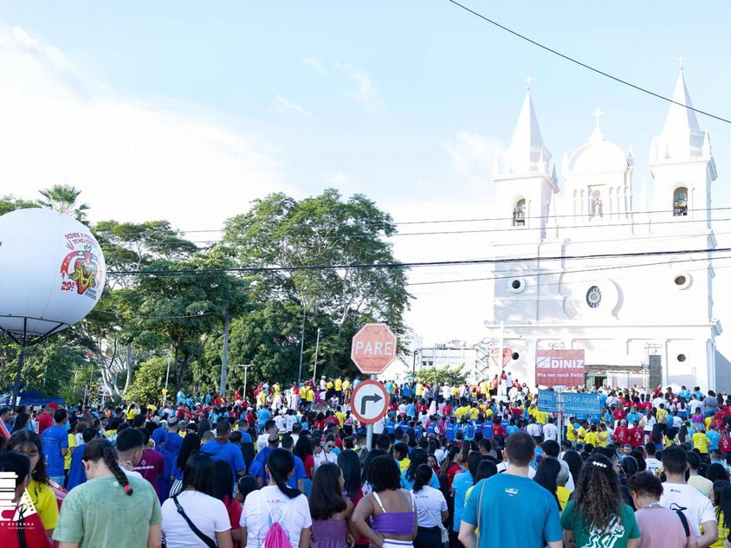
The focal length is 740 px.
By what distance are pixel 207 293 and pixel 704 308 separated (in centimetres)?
2867

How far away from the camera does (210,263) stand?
107 feet

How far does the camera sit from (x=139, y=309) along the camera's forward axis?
109 feet

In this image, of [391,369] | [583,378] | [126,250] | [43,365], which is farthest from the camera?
[391,369]

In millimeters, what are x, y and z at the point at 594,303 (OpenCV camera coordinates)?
(14577, 1875, 46890)

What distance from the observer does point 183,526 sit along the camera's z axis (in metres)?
5.23

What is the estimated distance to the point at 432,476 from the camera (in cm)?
756

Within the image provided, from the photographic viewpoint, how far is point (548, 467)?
6.21m

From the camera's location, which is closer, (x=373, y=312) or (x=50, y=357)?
(x=50, y=357)

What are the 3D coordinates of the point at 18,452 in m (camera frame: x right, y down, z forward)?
(-2.18, 1.12, 4.71)

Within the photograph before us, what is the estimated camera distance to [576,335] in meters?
45.8

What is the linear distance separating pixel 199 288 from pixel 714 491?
2834 centimetres

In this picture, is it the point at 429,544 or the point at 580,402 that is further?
the point at 580,402

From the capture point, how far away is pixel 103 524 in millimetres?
4401

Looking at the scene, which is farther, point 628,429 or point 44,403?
point 44,403

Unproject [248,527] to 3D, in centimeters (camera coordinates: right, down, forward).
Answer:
(-87, 188, 550)

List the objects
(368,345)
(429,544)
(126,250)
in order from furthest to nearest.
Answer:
(126,250)
(368,345)
(429,544)

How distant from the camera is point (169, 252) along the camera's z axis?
4580 centimetres

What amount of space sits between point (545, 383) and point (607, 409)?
3.40 meters

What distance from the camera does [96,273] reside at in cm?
1134

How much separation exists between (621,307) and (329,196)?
1960 centimetres

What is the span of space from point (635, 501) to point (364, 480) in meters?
2.39

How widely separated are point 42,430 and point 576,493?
9505 mm
